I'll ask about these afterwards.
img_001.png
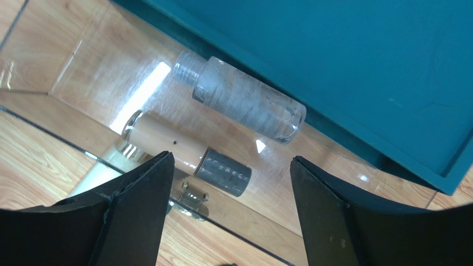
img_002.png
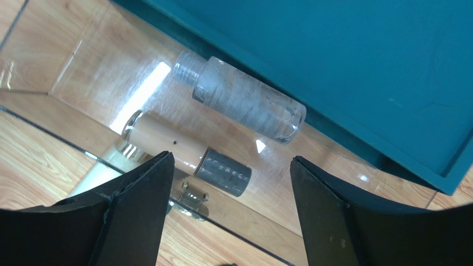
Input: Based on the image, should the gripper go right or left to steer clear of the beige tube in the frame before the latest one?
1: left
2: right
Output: 2
